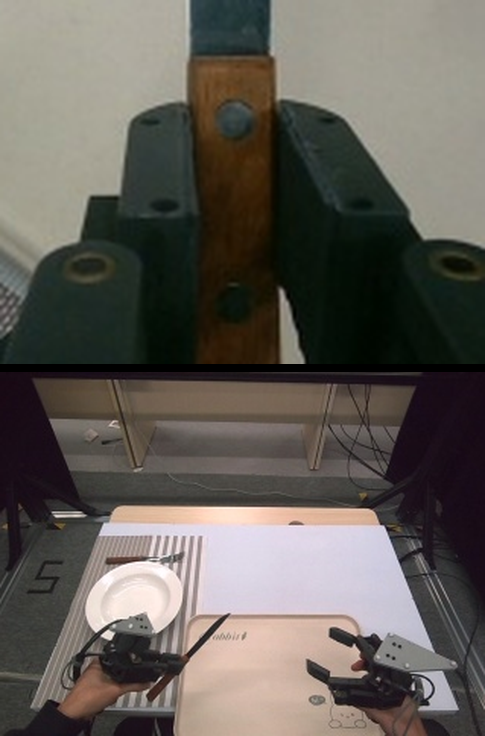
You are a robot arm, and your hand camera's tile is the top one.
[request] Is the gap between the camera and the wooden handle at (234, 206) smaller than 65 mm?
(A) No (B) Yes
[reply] A
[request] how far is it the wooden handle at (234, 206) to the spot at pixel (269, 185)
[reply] 6 mm.
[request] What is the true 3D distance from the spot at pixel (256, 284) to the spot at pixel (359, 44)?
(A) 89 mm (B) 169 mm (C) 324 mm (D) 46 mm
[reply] B
